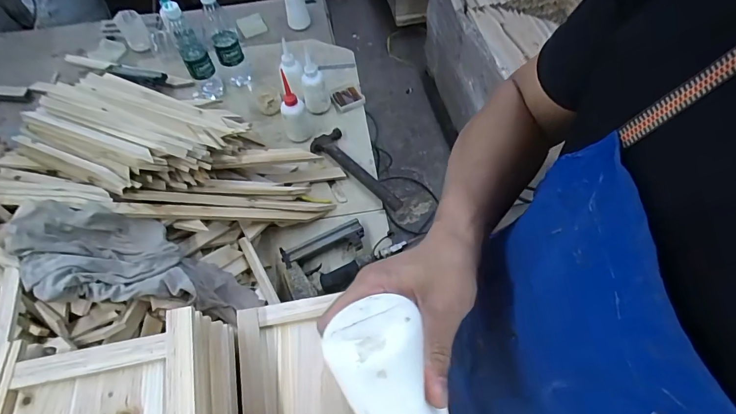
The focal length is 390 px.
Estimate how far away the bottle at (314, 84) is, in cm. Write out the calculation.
Edge pixels: (307, 46), (320, 114)
Real size across the line of sight ≈ 16.6 cm
Size in pixels = √((320 - 307)² + (114 - 46)²) = 69 px
Depth = focal length × real size / size in pixels = 390 × 16.6 / 69 = 93.8 cm
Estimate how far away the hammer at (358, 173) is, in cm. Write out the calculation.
Edge pixels: (314, 139), (402, 204)
Real size across the line of sight ≈ 24.9 cm
Size in pixels = √((402 - 314)² + (204 - 139)²) = 109 px
Depth = focal length × real size / size in pixels = 390 × 24.9 / 109 = 89.1 cm
